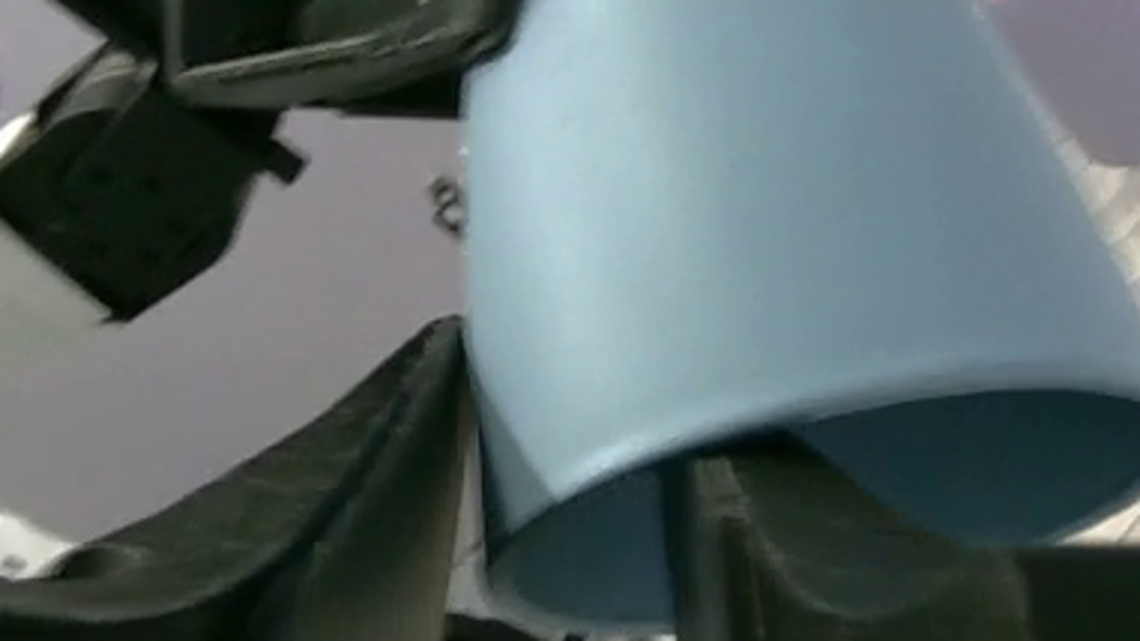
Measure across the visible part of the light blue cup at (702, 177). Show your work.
True size: about 6.4 cm
Opposite edges: (466, 234), (1028, 100)
Size in the image = sqrt((1028 - 466)^2 + (234 - 100)^2) = 578 px
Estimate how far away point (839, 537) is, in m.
0.08
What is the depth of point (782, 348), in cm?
10.2
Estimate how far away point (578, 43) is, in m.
0.13
